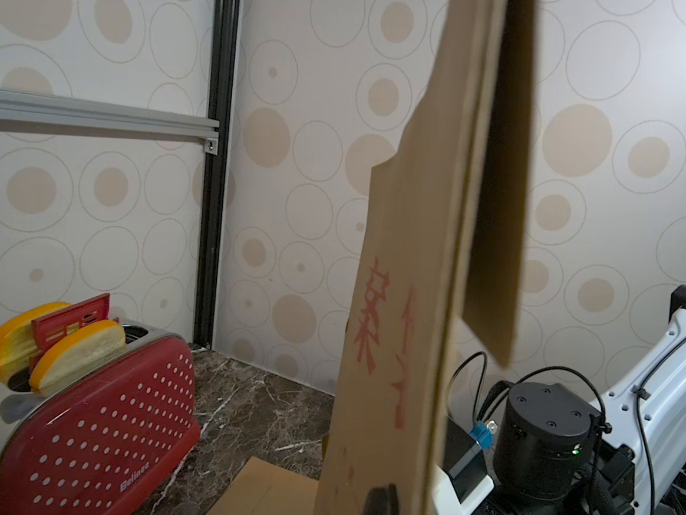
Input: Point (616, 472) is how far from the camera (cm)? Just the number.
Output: 28.9
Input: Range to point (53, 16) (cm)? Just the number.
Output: 57.0
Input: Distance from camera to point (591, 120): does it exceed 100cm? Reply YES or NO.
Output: NO
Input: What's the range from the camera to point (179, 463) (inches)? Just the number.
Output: 23.1
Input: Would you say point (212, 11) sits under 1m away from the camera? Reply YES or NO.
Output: YES
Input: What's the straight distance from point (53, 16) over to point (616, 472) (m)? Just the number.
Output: 0.784
